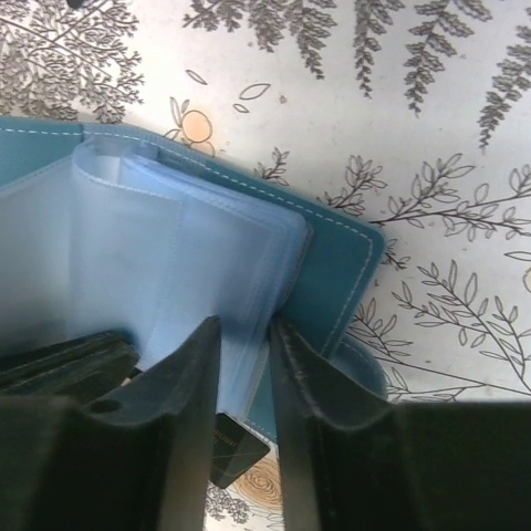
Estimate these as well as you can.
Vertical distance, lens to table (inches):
4.6
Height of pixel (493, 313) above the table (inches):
0.0
